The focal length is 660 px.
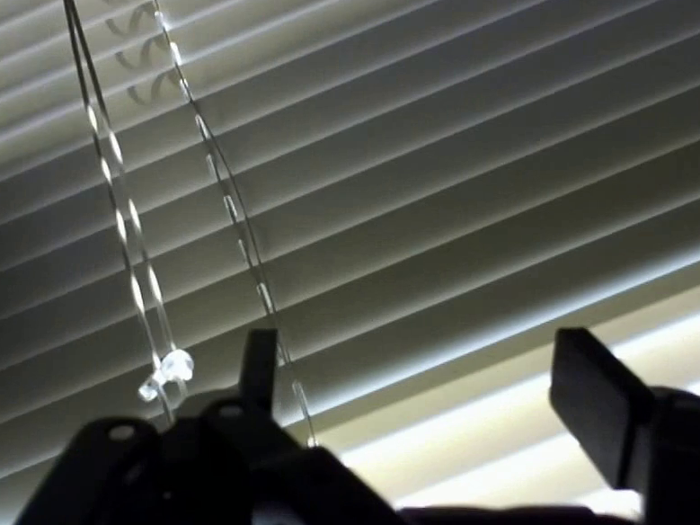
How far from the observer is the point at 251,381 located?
0.438 feet

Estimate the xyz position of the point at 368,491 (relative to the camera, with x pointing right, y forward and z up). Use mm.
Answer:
(3, 91, -32)

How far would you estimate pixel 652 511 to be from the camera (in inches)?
3.52

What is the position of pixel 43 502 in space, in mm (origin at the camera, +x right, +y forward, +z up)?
(-44, 92, -35)

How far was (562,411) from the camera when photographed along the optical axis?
165 millimetres

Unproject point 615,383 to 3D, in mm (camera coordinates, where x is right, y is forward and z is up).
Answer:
(54, 139, -25)

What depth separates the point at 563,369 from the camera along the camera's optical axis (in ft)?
0.534

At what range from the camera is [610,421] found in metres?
0.140

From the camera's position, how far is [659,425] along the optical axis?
0.120 metres

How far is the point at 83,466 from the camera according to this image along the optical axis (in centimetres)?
10.0

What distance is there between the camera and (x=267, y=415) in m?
0.121

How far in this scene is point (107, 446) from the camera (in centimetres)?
10.5
